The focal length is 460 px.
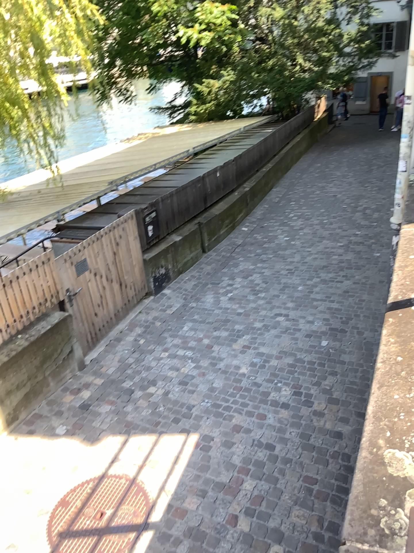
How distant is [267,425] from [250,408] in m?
0.27

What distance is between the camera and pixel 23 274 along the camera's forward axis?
13.5 feet

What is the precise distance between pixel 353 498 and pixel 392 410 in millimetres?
390

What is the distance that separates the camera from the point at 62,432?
157 inches

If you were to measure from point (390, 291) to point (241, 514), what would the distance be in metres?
1.84

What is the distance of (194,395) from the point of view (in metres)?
4.33

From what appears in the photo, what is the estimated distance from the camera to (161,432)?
12.9ft

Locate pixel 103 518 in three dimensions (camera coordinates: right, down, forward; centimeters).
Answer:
(-72, 167, 315)

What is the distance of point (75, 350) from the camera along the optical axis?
4805mm

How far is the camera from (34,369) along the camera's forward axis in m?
4.23

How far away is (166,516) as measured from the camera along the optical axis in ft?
10.2

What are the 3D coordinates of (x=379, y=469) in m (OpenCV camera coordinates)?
(0.56, 0.63, 1.49)

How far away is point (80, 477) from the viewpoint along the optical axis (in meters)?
3.52

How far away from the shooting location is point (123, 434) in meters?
3.94

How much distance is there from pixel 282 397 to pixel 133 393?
4.65 ft

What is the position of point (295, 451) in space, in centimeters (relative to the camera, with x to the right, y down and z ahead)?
(68, 137, 356)

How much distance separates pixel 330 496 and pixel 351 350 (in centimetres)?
183
